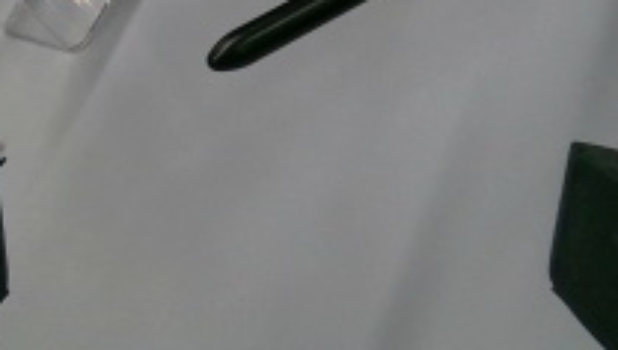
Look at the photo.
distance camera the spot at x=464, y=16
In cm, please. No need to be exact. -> 24
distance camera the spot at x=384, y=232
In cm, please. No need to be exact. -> 22
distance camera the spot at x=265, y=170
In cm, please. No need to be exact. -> 24
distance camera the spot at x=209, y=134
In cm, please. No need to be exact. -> 25
